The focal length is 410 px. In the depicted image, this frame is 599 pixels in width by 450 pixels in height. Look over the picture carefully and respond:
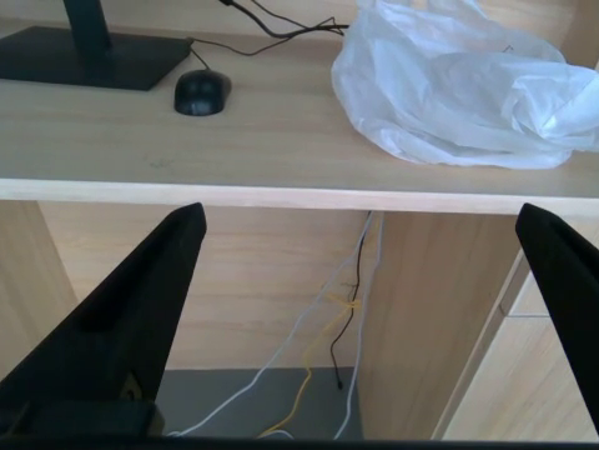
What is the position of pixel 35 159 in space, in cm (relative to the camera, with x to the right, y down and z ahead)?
(-20.6, -5.1, 33.5)

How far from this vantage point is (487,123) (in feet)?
0.992

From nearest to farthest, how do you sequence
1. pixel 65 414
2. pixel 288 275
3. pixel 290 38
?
pixel 65 414 → pixel 290 38 → pixel 288 275

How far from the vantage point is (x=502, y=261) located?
41.6cm

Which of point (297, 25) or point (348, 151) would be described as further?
point (297, 25)

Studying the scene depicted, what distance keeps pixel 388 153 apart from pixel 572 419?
47.3 centimetres

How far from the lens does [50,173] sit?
0.315 m

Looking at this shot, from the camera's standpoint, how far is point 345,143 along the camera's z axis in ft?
1.264

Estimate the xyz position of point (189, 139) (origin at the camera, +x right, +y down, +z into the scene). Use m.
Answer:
(-0.100, -0.078, 0.380)

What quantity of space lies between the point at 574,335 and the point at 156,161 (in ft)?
1.038

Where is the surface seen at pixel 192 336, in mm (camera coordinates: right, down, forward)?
(-288, 306, 1126)

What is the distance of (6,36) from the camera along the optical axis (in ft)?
1.912

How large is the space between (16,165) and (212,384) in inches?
37.74

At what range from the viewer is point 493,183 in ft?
1.066

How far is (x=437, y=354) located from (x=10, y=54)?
692mm

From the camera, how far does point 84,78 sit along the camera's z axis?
0.488m

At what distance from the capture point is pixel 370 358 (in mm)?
972

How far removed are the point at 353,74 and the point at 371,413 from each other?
2.742ft

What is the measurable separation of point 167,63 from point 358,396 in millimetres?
946

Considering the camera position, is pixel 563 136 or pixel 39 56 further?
pixel 39 56

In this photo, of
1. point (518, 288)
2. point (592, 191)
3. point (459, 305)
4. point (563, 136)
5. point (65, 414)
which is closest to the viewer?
point (65, 414)

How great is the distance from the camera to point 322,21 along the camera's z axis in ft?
2.390

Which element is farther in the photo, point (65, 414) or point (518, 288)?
point (518, 288)
